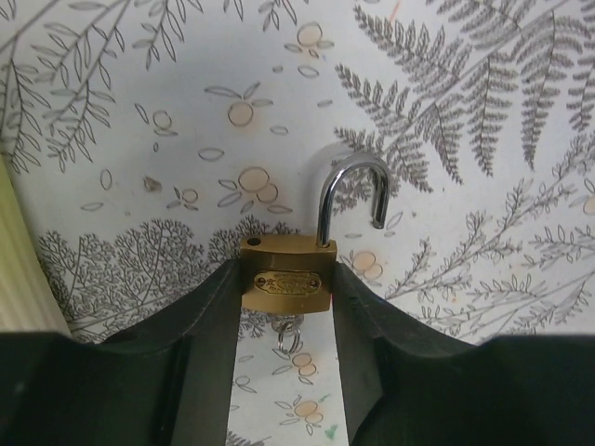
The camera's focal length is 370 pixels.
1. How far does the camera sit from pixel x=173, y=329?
7.6 centimetres from the camera.
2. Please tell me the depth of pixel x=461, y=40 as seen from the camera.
Looks like 12.3 centimetres.
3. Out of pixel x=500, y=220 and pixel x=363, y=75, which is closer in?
Pixel x=363, y=75 is nearer the lens.
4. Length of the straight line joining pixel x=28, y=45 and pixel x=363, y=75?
Just about 10.5 centimetres.
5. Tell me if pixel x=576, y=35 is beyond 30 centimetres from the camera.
Nope
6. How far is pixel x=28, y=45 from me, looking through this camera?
Around 10.9 centimetres.
